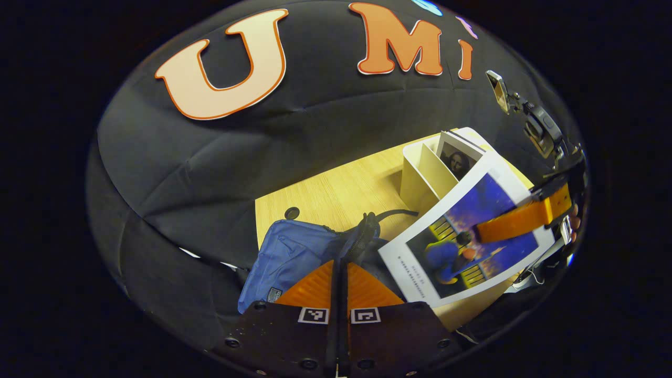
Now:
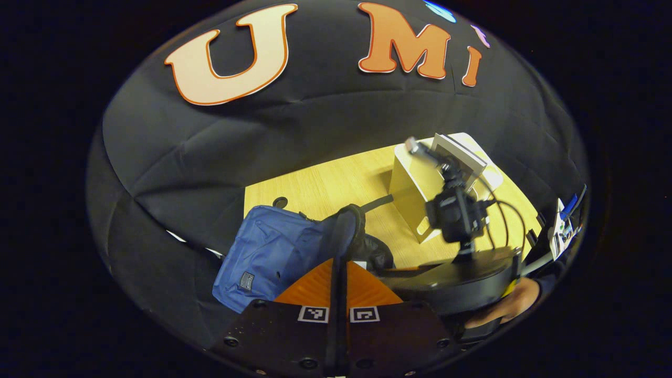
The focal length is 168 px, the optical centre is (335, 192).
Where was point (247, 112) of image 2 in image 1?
[249, 123]
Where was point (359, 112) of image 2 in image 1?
[362, 116]
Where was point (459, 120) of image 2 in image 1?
[460, 115]
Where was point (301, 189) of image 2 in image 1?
[312, 197]
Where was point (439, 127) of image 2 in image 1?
[442, 123]
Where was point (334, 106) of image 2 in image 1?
[337, 112]
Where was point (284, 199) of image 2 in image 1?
[296, 209]
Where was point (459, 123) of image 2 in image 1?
[460, 117]
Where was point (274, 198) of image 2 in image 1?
[286, 208]
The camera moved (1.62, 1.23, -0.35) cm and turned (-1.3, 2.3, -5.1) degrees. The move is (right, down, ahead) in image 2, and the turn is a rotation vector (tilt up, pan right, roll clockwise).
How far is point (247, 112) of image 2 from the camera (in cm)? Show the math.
Same point in image 1: (249, 123)
Lens distortion: too large to triangulate
Depth: about 35.6 cm
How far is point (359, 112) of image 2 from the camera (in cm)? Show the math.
Same point in image 1: (362, 116)
Lens distortion: too large to triangulate
Depth: about 47.2 cm
